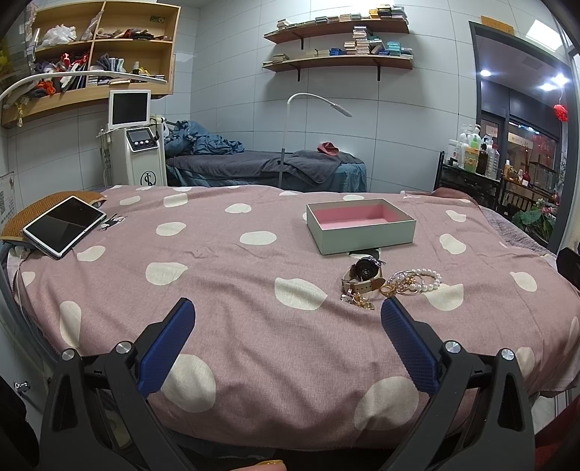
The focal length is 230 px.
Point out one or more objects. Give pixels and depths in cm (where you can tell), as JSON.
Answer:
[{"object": "bottle cart", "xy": [468, 180], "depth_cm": 83.5}, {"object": "floor lamp", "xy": [342, 109], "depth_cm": 119.1}, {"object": "pink spotted bedspread", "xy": [250, 290], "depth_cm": 28.2}, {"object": "open pale-green box", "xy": [362, 230], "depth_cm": 39.5}, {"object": "beige strap", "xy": [362, 288], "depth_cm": 27.9}, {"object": "pearl bracelet", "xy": [426, 280]}]

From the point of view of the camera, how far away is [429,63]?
101.8 cm

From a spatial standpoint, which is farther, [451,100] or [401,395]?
[451,100]

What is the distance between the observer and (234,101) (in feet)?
6.769

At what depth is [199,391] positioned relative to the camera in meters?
0.167

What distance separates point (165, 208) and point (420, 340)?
2.117 feet

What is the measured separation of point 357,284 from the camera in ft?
0.917

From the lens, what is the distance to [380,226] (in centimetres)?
39.6

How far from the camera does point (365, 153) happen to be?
1565 mm

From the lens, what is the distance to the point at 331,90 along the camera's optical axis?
4.969ft

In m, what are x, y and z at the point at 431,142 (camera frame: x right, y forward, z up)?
(0.970, 1.255, 0.627)

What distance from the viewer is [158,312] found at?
235 mm

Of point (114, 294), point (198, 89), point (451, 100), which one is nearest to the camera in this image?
point (114, 294)

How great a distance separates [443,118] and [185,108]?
2.857 meters

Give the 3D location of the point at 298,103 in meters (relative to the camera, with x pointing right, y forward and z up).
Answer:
(0.073, 1.706, 1.113)

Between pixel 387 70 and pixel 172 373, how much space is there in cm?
186.2

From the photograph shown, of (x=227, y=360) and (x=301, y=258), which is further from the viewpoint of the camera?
(x=301, y=258)

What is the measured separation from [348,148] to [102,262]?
5.538ft
